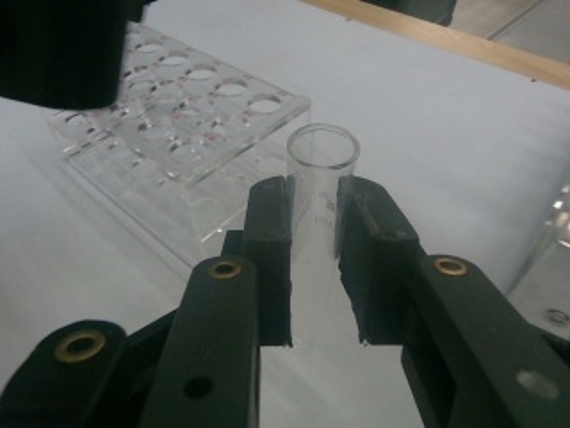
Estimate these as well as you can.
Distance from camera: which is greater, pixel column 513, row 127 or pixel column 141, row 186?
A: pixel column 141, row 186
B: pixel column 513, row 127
B
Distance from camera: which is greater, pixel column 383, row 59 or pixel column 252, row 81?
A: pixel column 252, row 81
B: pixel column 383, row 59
B
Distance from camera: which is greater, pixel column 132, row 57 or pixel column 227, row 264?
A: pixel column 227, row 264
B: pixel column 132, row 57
B
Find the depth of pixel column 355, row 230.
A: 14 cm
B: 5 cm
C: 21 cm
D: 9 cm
D
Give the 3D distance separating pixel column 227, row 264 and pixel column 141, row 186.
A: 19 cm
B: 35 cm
A
